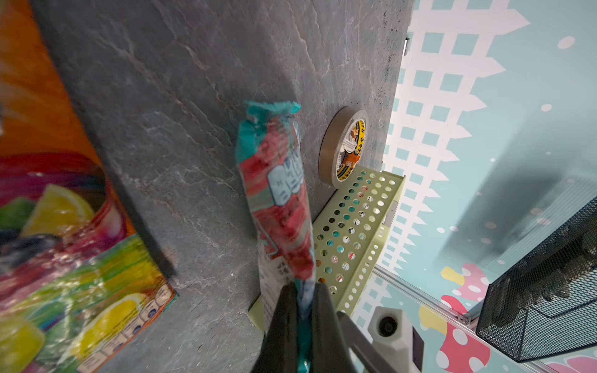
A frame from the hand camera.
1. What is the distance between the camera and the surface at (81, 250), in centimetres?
roughly 8.3 cm
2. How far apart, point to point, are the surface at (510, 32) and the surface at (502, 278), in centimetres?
roughly 52.6 cm
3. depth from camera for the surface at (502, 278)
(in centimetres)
roughly 52.6 cm
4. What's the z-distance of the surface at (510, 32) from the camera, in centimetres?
roughly 31.7 cm
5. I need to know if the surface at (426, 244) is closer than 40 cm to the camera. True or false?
false
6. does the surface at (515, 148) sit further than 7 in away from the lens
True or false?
true
